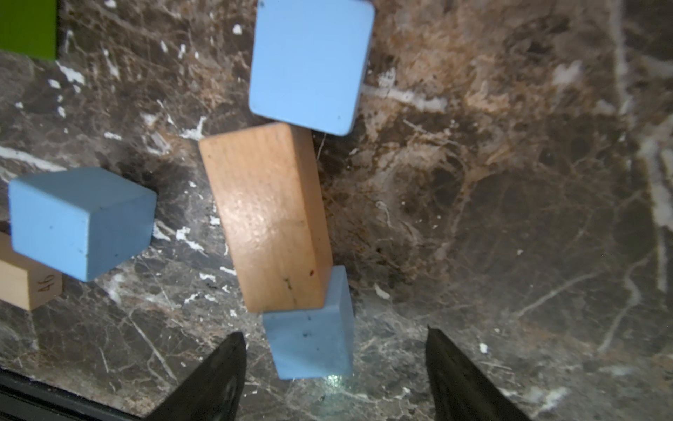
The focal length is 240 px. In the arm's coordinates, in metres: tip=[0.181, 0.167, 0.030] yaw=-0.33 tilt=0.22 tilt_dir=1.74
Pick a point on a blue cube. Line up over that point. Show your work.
Blue cube: pixel (309, 327)
Where the gripper would land: (336, 343)
Offset right in the image ≈ -0.009 m
Offset up in the image ≈ 0.011 m
Image right, in the arm's axes = (cos(yaw), sin(yaw)) = (cos(-0.33), sin(-0.33)) = (0.946, -0.324)
Image up, in the arm's axes = (-sin(yaw), cos(yaw)) = (0.324, 0.946)
Move = offset right · image right + offset up · image up = -0.009 · (0.946, -0.324) + 0.011 · (0.324, 0.946) = (-0.005, 0.013) m
New position = tip + move = (0.181, 0.167) + (-0.005, 0.013) = (0.176, 0.180) m
Distance to move = √((-0.005)² + 0.013²) = 0.014 m
Lined up to begin with (within 0.02 m)? 0.014 < 0.02, so yes
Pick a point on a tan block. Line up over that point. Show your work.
Tan block: pixel (265, 214)
Where the gripper would land: (336, 343)
Offset right in the image ≈ -0.022 m
Offset up in the image ≈ 0.052 m
Image right, in the arm's axes = (cos(yaw), sin(yaw)) = (cos(-0.33), sin(-0.33)) = (0.946, -0.324)
Image up, in the arm's axes = (-sin(yaw), cos(yaw)) = (0.324, 0.946)
Move = offset right · image right + offset up · image up = -0.022 · (0.946, -0.324) + 0.052 · (0.324, 0.946) = (-0.004, 0.056) m
New position = tip + move = (0.181, 0.167) + (-0.004, 0.056) = (0.177, 0.223) m
Distance to move = √((-0.004)² + 0.056²) = 0.056 m
Lined up to begin with (within 0.02 m)? 0.056 ≥ 0.02, so no
